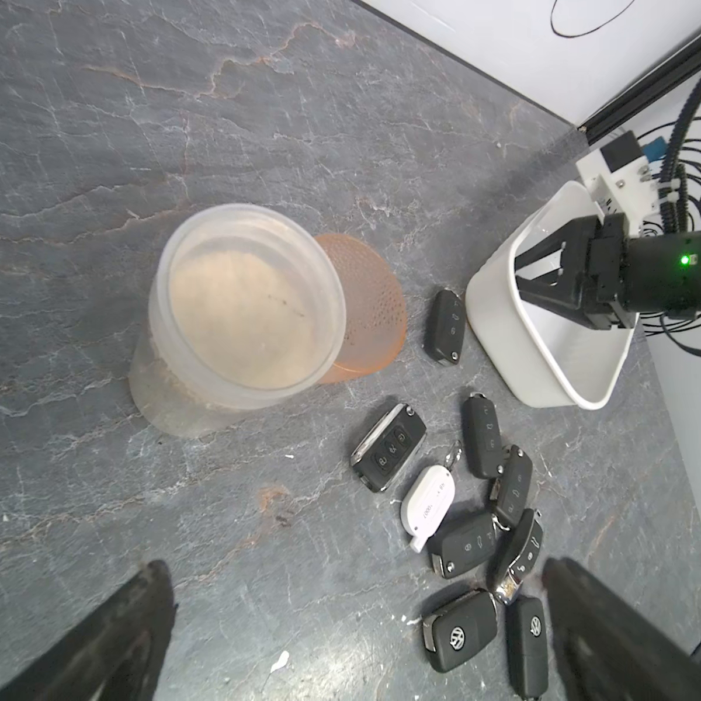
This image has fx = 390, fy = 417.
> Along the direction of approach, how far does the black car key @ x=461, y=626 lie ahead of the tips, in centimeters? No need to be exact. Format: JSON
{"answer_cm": 10}
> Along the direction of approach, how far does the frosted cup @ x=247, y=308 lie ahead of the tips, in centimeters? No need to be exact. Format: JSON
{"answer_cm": 6}
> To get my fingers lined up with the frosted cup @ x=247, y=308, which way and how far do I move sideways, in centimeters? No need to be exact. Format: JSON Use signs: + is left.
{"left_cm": 4}
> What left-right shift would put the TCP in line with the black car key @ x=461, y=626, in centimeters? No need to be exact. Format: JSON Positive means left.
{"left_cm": -7}
